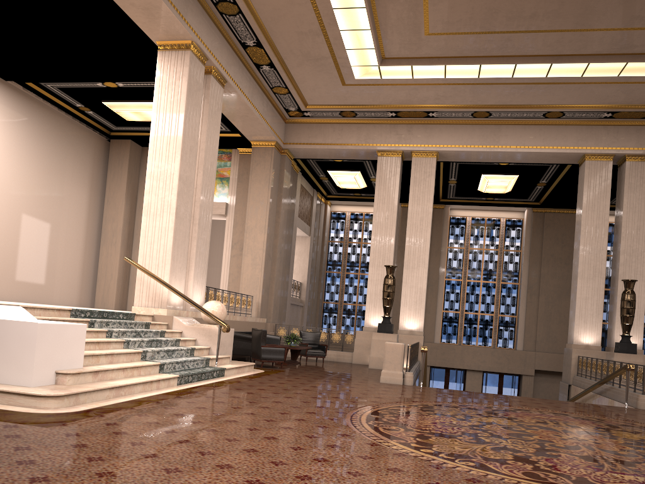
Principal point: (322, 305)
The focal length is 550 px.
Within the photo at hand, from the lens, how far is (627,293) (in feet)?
45.0

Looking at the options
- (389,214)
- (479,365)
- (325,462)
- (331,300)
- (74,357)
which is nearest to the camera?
(325,462)

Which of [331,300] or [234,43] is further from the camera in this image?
[331,300]

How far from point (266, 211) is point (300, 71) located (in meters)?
4.14

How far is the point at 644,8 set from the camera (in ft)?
34.1

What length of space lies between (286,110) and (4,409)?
13159 mm

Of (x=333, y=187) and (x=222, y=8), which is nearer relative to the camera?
(x=222, y=8)

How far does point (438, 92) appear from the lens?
14465mm

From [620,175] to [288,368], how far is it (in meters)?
10.9

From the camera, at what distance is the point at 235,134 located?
54.4 feet

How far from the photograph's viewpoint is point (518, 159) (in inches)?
642

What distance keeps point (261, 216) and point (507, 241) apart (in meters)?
11.3

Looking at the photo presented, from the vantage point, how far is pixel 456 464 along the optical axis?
4525 millimetres

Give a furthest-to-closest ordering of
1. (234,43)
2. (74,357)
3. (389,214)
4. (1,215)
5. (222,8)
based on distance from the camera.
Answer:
(389,214) → (1,215) → (234,43) → (222,8) → (74,357)

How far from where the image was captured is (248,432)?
505 cm

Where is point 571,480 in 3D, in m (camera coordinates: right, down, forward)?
(1.93, 1.35, 4.29)

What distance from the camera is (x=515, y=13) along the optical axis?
35.7ft

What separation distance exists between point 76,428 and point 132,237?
1434cm

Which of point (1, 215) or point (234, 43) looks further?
point (1, 215)

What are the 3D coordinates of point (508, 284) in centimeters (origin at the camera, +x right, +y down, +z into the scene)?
(758, -87, 2267)

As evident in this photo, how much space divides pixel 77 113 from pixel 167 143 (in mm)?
6755

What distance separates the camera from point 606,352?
14116 millimetres

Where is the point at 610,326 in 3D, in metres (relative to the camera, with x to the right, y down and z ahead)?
(8.02, 0.59, 15.49)
